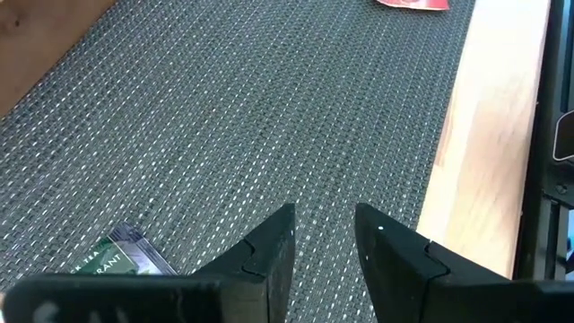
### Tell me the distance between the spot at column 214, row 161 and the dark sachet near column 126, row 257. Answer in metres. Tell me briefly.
Looks like 0.077 metres.

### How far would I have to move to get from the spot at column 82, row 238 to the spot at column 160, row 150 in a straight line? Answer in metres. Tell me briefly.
0.069 metres or so.

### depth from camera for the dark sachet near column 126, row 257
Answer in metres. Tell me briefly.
It's about 0.166 metres away.

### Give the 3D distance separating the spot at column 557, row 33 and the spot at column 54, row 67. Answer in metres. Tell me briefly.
I'd say 0.441 metres.

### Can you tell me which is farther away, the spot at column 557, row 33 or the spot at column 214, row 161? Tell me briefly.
I'd go with the spot at column 557, row 33.

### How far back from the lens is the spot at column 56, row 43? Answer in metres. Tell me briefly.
I'd say 0.195 metres.

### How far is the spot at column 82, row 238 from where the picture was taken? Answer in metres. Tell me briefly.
The depth is 0.168 metres.

